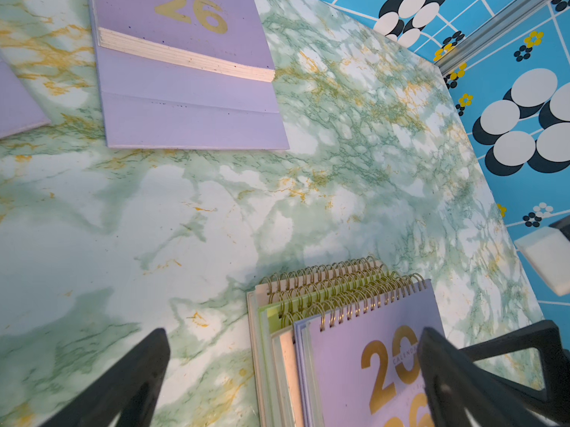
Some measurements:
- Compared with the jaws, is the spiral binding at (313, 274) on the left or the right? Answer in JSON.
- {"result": "right"}
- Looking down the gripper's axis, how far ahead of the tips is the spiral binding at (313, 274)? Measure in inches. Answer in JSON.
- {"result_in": 4}
